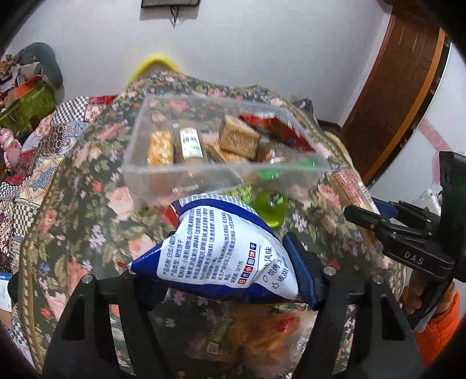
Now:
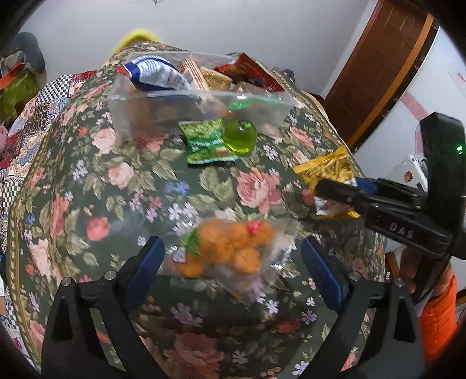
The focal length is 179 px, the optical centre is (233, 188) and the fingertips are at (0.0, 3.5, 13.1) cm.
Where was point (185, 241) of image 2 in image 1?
[218, 337]
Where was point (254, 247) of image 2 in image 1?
[283, 339]
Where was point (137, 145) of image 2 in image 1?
[159, 215]
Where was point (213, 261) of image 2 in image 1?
[242, 345]
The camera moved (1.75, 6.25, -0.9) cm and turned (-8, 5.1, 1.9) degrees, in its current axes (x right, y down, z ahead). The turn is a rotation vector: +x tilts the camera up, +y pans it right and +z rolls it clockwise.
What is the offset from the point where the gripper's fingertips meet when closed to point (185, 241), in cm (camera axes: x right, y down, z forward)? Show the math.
In image 1: (218, 337)
Lens distortion: too large to triangulate
Depth by eye ≈ 12.3 cm
Right of the camera ≈ -3.5 cm
Down from the camera ≈ 3.9 cm
Offset = (right, down, depth) - fingertips = (-3.5, 3.9, 12.3) - (0.0, 3.5, 13.1) = (-3.5, 0.4, -0.8) cm
Between the fingers? maybe
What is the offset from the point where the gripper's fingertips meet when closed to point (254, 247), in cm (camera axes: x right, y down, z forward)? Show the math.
In image 1: (283, 339)
Lens distortion: too large to triangulate
Depth by eye ≈ 12.5 cm
Right of the camera ≈ 1.5 cm
Down from the camera ≈ 4.4 cm
Offset = (right, down, depth) - fingertips = (1.5, 4.4, 12.5) - (0.0, 3.5, 13.1) = (1.5, 0.9, -0.6) cm
Between the fingers? yes
